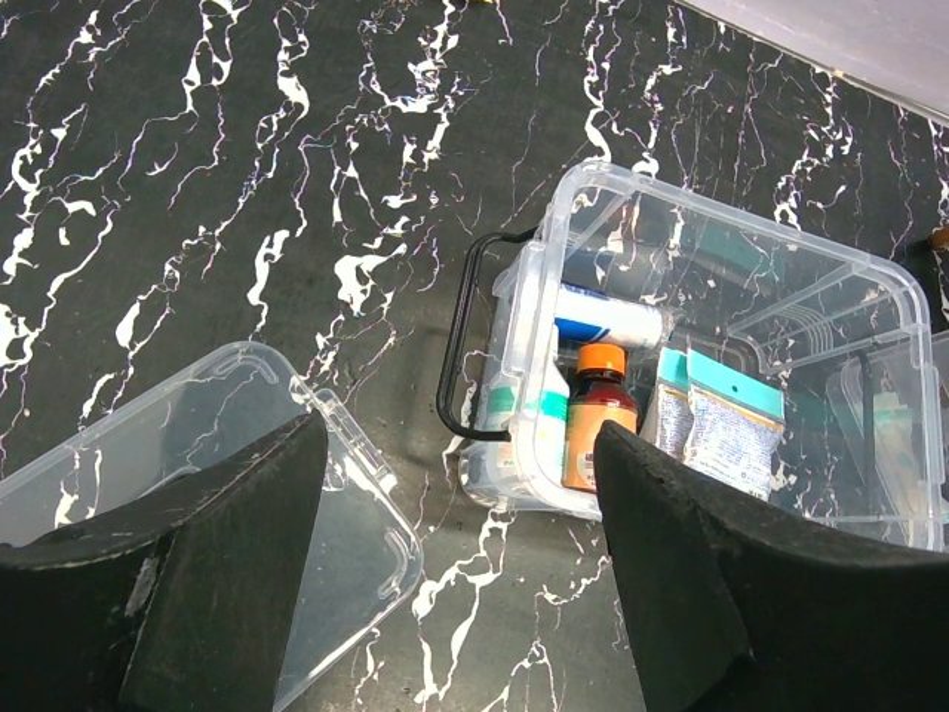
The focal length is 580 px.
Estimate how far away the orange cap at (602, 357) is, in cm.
34.6
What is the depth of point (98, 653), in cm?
6.1
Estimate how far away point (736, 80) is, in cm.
49.1
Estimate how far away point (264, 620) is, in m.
0.109
